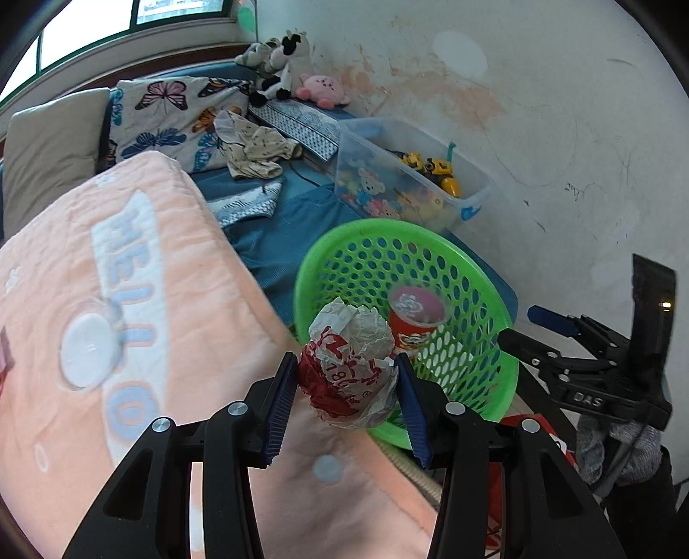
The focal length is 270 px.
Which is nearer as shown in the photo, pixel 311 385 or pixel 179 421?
pixel 311 385

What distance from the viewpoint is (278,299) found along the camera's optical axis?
57.2cm

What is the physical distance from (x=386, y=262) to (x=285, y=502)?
12.23 inches

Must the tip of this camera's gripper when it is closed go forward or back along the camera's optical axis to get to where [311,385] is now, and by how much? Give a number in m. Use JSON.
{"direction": "back", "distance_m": 0.023}

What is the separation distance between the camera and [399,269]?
377 mm

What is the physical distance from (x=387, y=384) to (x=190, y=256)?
230mm

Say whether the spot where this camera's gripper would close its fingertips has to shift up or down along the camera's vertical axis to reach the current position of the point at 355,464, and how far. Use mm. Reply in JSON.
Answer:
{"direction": "down", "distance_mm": 94}

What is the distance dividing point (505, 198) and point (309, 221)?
2.005ft

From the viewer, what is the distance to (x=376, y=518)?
143 millimetres

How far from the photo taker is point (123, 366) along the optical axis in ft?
0.524

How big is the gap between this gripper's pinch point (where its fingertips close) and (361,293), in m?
0.278

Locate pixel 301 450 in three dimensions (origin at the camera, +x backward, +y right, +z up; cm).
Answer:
(-16.6, -3.0, -11.4)

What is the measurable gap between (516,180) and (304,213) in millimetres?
656

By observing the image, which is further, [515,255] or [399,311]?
[515,255]

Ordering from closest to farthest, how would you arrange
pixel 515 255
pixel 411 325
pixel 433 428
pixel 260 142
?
1. pixel 433 428
2. pixel 411 325
3. pixel 515 255
4. pixel 260 142

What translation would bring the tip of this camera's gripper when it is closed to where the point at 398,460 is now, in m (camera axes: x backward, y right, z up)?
(-0.048, 0.044, -0.100)

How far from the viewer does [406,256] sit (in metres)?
0.360

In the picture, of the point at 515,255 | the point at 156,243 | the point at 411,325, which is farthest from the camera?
the point at 515,255

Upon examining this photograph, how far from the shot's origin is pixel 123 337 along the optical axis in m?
0.172

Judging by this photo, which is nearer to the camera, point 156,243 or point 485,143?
point 156,243

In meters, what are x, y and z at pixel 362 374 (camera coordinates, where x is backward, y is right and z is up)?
(-0.100, 0.007, -0.032)

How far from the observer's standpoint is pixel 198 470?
131 millimetres

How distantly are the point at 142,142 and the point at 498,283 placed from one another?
1.353 m

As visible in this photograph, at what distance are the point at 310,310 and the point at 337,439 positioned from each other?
0.106 metres

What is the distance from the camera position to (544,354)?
0.140 metres

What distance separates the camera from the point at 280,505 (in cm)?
13.8

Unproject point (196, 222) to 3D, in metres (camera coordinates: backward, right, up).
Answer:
(-0.261, -0.168, 0.080)
